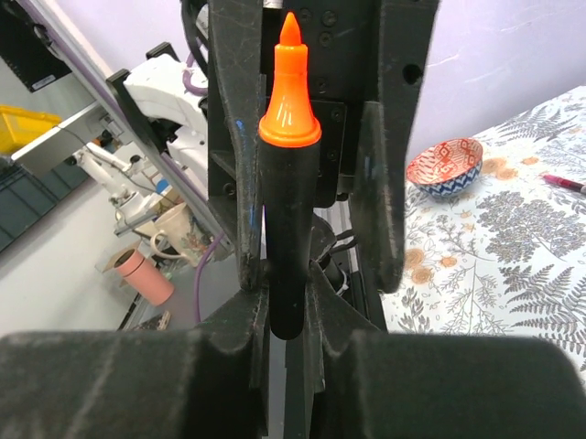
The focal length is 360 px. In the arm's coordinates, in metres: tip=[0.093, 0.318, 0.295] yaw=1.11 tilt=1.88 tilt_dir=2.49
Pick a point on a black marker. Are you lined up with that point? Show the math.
Black marker: pixel (286, 229)
Where the gripper would land, going straight down: below the image
Gap right in the image ≈ 0.020 m
Gap up in the image ≈ -0.033 m (as if seen from straight overhead; perspective puts the point's pixel above the landing spot)
Image right, in the arm's axes = (cos(yaw), sin(yaw)) = (cos(1.11), sin(1.11)) = (0.445, 0.896)
Image up, in the arm's axes = (-sin(yaw), cos(yaw)) = (-0.896, 0.445)
Move = gap right · image right + gap up · image up = 0.020 · (0.445, 0.896) + (-0.033) · (-0.896, 0.445) = (0.038, 0.003) m
Target = tip + move = (0.093, 0.318) + (0.038, 0.003) = (0.131, 0.321) m
Distance to move = √(0.038² + 0.003²) = 0.038 m
Lined up (within 0.02 m)? 0.038 ≥ 0.02, so no
